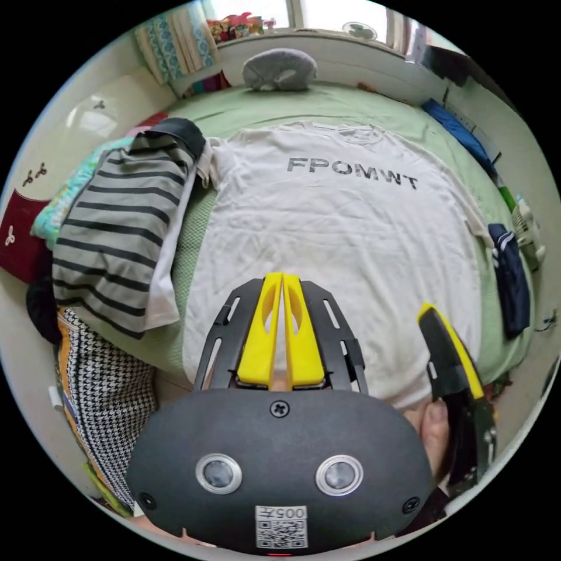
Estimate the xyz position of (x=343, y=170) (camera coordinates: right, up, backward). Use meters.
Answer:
(0.126, 0.239, -0.279)

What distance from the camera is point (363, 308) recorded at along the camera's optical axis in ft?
0.712

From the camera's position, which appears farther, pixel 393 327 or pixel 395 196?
pixel 395 196

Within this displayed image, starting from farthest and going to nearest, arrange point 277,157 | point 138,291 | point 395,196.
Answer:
point 277,157 → point 395,196 → point 138,291

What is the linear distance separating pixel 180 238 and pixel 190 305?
0.462 feet

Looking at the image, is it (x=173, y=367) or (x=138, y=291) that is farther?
(x=173, y=367)

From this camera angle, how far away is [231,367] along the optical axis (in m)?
0.065

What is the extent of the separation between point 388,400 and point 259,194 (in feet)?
1.369

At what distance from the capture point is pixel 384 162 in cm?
27.9

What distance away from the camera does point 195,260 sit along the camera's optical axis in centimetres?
27.0

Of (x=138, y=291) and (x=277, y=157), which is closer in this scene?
(x=138, y=291)

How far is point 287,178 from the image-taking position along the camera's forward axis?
0.939ft

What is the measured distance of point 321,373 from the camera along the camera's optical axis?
6.4 centimetres

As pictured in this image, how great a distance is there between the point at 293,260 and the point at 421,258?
222 millimetres

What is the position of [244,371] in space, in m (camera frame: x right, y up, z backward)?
(-0.017, -0.036, -0.064)

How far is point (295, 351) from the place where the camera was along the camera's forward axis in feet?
0.241

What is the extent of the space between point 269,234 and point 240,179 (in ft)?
0.491

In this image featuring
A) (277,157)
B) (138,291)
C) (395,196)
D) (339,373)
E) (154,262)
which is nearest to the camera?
(339,373)

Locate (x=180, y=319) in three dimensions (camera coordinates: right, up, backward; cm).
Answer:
(-18.1, -5.9, -25.4)

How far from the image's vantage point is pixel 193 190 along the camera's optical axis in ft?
0.979

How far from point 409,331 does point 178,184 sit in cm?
43.6

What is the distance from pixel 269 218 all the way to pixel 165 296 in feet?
0.691

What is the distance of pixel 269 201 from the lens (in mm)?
276
